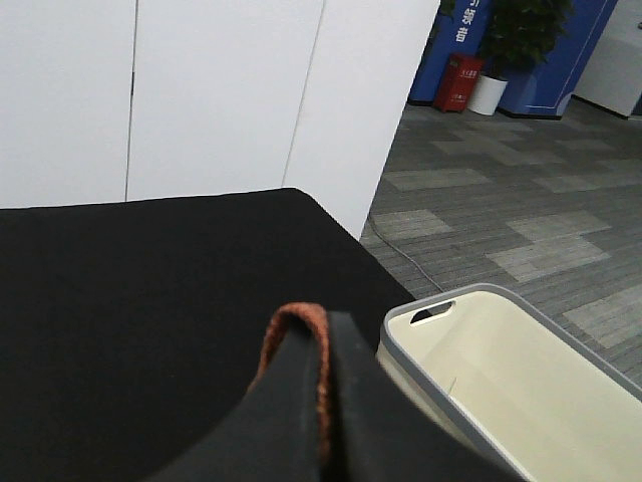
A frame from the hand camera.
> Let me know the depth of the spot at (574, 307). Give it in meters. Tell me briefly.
2.45 m from the camera.
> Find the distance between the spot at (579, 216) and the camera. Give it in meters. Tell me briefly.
3.49 m, roughly.
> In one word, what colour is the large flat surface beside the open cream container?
Black
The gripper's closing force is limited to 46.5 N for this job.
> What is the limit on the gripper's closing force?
The gripper's closing force is limited to 46.5 N.
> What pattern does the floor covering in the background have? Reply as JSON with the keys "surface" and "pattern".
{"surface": "floor", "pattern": "patchwork of lighter and darker grey rectangles"}
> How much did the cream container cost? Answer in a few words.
Can't tell from the photo.
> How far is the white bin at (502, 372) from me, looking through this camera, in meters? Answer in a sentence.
I'd say 0.73 m.
